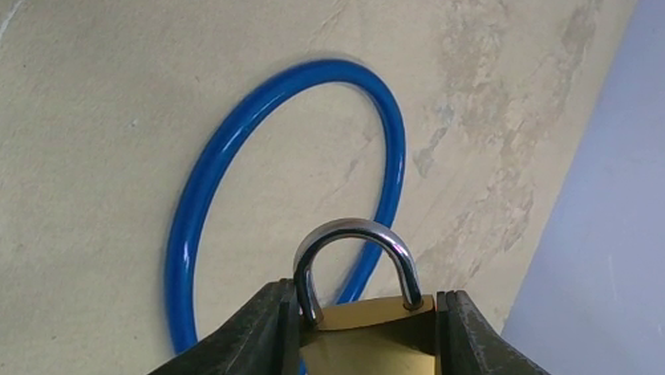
(1) Measure how far the spot at pixel <67, 40> and the brass padlock near <368, 366> are from each other. Use centimetres. No need to be exact. Leave out the unit.
Solution: 16
(2) Distance of the brass padlock near <368, 366> from camera < 34 centimeters?
Solution: yes
(3) From the spot at pixel <372, 5>, how far is the spot at pixel <385, 96> in centimetres? No need to be exact. Leave out the unit.
Solution: 5
(4) Q: distance between the spot at pixel <348, 293> and the spot at pixel <85, 318> in centimetres? No need to be exact. Leave out the unit.
Solution: 18
